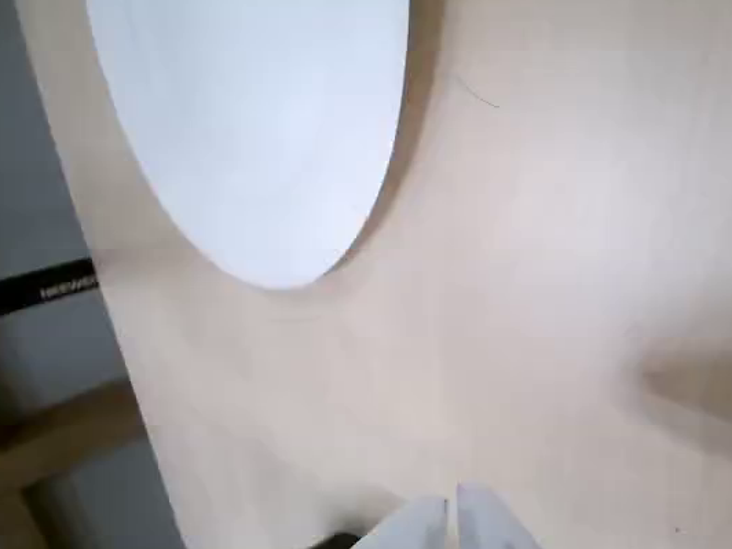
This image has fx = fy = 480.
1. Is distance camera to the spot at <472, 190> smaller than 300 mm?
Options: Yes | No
Yes
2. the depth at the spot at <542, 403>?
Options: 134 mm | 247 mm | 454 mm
134 mm
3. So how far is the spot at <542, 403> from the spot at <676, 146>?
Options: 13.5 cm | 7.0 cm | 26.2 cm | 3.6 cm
7.0 cm
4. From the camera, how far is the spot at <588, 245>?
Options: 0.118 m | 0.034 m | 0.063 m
0.118 m
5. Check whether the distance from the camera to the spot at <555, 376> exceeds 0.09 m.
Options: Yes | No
Yes
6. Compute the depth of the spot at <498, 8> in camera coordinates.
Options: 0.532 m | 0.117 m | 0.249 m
0.117 m
